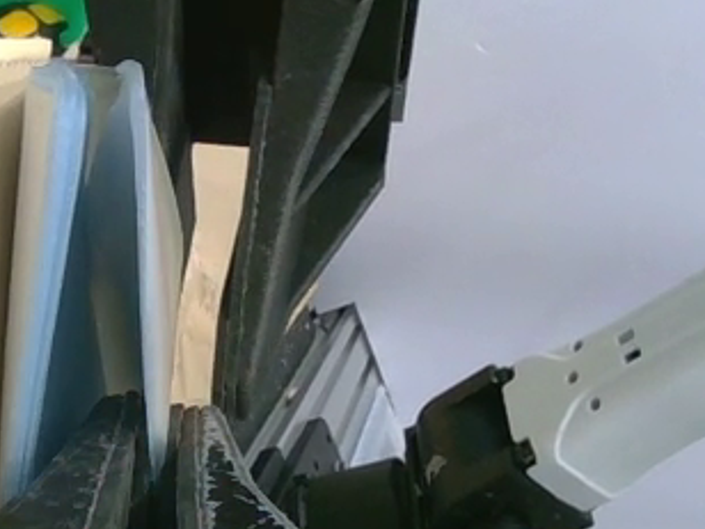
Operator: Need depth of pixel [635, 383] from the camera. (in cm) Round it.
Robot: 45
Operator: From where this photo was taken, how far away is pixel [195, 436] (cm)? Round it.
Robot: 12
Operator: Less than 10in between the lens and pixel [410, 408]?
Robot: no
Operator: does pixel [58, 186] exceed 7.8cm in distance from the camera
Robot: yes
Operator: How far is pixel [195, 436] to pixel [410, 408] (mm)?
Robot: 730
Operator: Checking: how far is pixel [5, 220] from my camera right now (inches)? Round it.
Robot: 4
